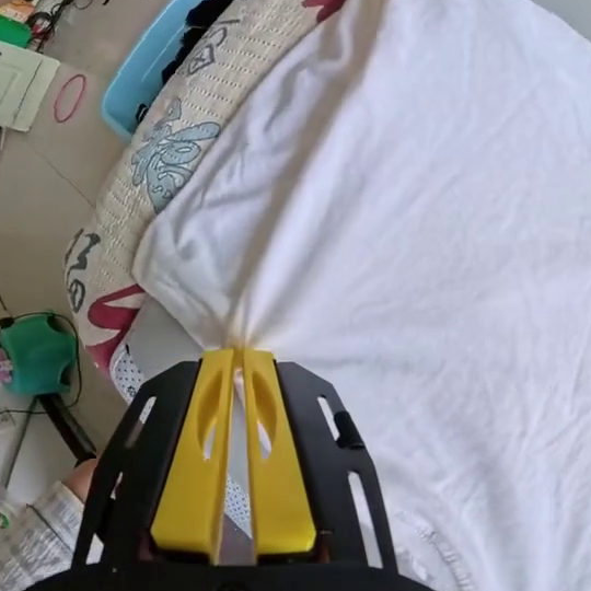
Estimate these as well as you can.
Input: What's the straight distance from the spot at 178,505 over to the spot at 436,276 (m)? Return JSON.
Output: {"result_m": 0.23}
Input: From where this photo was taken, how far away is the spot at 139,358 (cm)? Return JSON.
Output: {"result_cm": 29}
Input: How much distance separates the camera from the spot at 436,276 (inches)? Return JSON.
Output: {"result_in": 9}
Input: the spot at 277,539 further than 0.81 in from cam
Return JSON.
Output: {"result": true}
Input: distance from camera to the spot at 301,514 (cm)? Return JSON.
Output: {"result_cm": 6}
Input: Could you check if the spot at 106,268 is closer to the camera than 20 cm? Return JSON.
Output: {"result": false}
